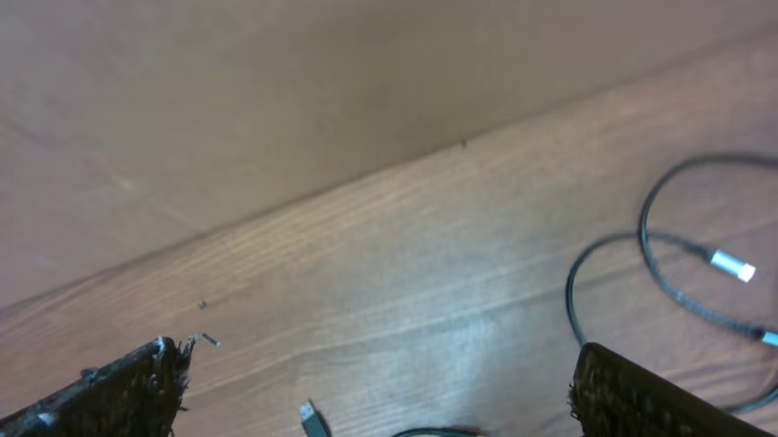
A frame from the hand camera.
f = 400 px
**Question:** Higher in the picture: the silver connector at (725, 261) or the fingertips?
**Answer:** The silver connector at (725, 261)

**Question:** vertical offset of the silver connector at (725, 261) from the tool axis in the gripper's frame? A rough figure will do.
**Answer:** 9 cm down

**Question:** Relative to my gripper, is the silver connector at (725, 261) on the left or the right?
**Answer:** Right

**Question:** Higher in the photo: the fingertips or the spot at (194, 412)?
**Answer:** The fingertips

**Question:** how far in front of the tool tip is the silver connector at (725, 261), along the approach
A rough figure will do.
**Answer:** About 20 cm

